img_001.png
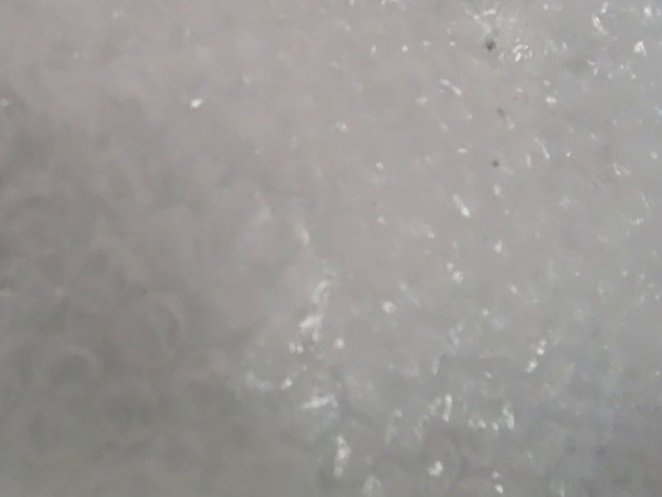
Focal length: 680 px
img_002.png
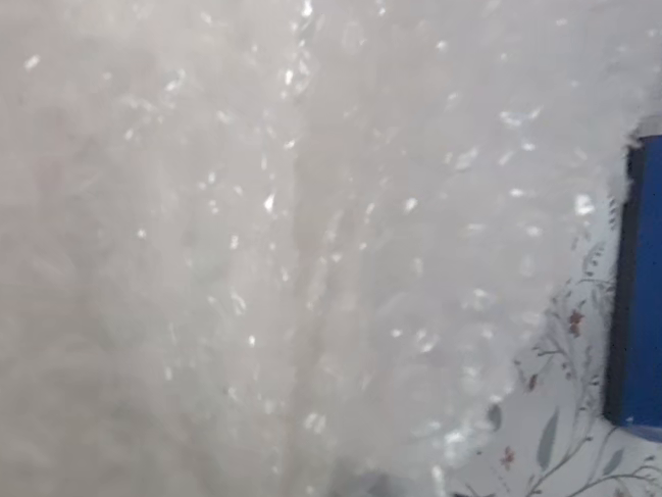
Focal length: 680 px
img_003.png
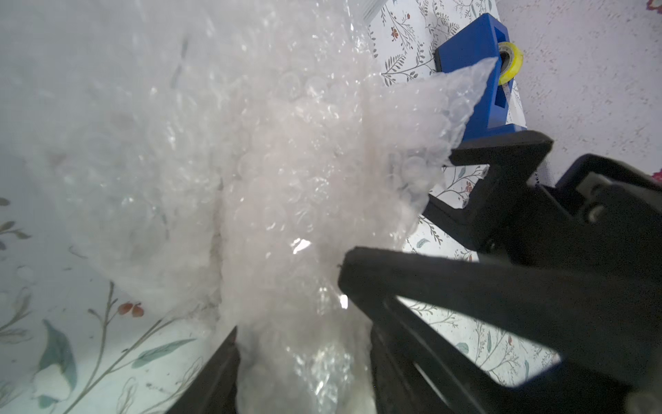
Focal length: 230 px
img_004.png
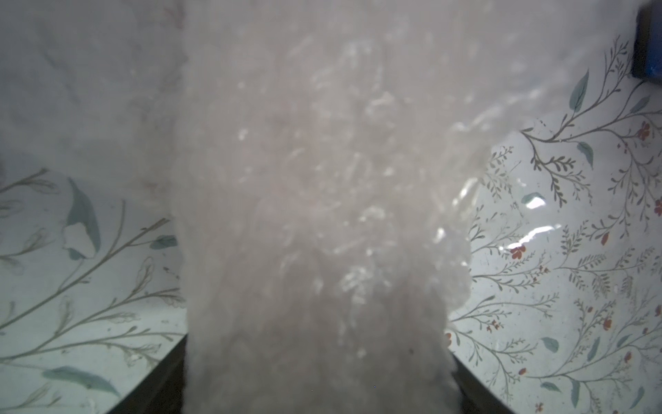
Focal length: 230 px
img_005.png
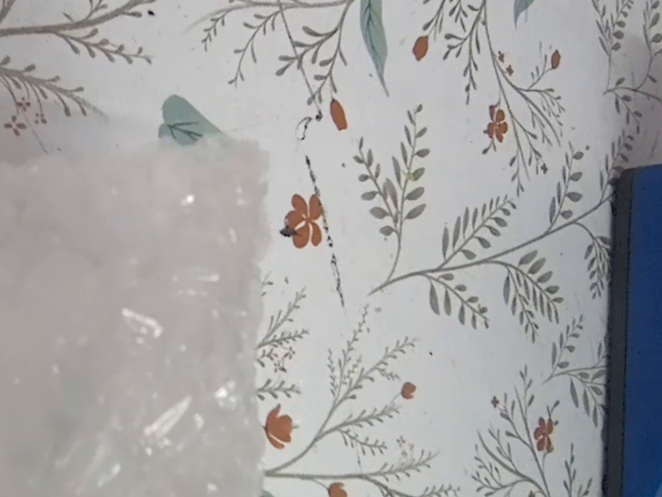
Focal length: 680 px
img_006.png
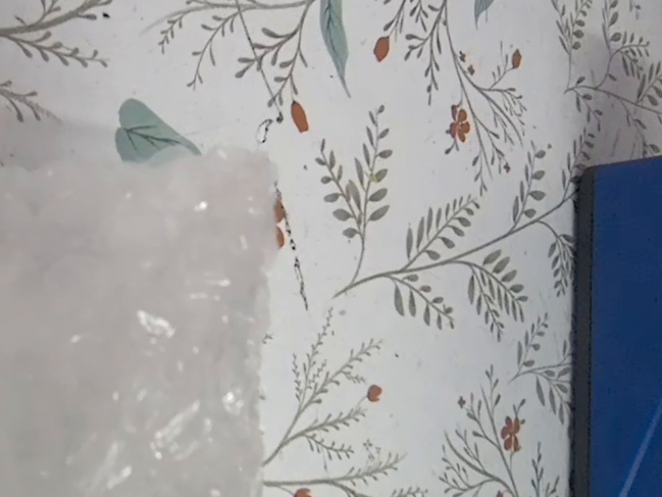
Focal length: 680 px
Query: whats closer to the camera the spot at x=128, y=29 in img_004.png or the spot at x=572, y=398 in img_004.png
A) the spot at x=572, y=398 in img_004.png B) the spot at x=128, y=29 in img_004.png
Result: B
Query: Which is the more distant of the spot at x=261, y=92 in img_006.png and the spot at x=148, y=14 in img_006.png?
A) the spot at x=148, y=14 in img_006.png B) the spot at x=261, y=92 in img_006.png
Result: B
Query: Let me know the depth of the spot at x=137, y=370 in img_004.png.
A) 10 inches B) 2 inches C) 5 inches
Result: C
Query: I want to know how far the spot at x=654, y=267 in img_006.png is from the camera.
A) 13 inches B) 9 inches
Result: A
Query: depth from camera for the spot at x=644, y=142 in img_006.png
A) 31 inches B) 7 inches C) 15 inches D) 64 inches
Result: C
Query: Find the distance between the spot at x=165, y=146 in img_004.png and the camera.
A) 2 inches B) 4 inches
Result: B
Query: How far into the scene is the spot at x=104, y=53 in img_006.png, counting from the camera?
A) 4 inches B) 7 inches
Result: B
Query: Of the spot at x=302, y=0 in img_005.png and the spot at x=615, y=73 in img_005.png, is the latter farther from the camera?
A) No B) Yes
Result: B
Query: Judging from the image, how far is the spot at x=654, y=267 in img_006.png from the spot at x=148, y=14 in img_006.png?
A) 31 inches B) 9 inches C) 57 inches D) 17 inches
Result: B
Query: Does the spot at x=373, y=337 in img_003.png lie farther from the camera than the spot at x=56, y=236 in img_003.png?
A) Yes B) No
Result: B
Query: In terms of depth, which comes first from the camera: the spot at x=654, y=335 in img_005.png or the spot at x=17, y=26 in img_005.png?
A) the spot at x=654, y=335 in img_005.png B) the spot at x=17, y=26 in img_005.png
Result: B
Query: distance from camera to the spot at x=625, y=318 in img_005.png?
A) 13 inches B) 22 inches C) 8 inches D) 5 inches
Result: A
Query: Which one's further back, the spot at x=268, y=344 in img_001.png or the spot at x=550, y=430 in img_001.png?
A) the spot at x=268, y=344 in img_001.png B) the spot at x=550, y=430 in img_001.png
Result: B
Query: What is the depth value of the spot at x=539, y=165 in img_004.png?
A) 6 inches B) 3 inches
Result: A
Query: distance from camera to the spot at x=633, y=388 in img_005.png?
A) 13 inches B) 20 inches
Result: A
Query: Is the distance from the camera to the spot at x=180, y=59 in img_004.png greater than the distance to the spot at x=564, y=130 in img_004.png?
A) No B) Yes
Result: A
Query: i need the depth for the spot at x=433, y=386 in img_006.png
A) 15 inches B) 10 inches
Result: B
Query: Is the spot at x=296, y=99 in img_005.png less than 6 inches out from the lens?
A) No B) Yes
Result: A
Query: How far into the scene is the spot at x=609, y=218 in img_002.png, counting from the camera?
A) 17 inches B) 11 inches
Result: A
